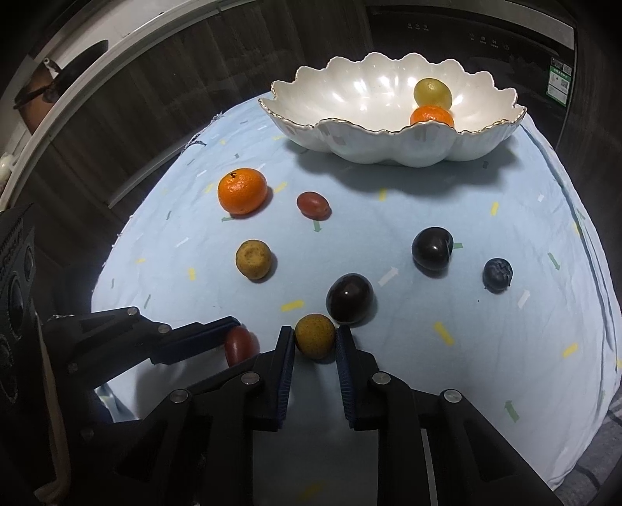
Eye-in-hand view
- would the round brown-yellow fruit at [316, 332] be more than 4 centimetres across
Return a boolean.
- false
